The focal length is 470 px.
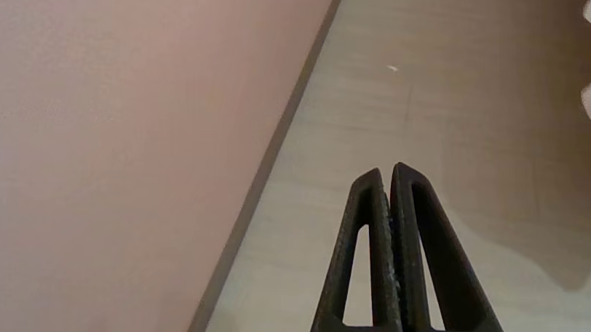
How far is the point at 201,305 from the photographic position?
0.741 m

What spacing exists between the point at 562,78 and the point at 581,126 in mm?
195

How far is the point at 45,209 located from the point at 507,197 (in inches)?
32.59

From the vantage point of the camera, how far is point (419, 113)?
1.131 m

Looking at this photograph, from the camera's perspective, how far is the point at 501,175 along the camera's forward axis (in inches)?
38.39

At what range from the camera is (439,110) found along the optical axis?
3.732 ft

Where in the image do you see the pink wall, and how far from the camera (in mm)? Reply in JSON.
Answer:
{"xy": [60, 155], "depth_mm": 414}

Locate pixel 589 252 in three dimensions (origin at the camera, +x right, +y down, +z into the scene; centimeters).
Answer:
(55.2, 16.1, 82.3)

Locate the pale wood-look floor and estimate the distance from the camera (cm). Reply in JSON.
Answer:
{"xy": [461, 104], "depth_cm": 114.9}

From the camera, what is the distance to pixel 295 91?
44.36 inches

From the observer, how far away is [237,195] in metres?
0.846

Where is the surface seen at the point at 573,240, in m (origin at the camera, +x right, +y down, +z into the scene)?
(0.532, 0.141, 0.846)

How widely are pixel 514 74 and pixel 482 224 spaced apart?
1.788ft

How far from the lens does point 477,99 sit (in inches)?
45.70

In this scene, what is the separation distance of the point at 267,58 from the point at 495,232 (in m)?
0.543

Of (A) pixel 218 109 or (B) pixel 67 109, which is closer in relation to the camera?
(B) pixel 67 109

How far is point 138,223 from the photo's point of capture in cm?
54.6

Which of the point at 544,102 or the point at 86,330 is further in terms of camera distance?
the point at 544,102

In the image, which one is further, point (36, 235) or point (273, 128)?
point (273, 128)
